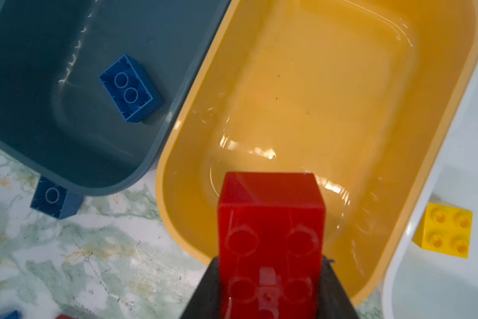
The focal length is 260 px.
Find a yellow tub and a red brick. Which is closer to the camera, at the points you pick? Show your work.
Yellow tub: pixel (313, 79), depth ≈ 23.6 cm
Red brick: pixel (269, 211), depth ≈ 7.1 cm
Compare the depths: 7.1 < 23.6
Closer: red brick
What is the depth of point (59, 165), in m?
0.198
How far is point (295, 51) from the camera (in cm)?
23.8
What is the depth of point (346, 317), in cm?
6.4
